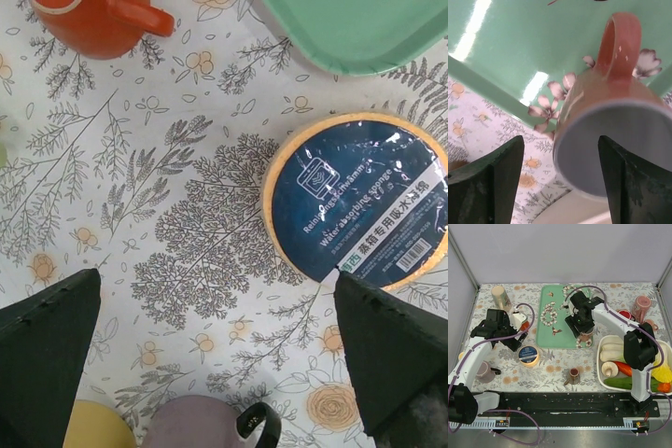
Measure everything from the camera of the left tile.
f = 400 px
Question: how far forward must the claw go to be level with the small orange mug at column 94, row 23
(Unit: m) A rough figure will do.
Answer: approximately 0.14 m

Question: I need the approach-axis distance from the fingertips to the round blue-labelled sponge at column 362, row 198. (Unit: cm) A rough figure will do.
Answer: approximately 7 cm

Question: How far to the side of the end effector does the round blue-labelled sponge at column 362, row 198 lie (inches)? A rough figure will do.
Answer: 3 in right

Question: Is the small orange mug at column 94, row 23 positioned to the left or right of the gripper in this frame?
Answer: left

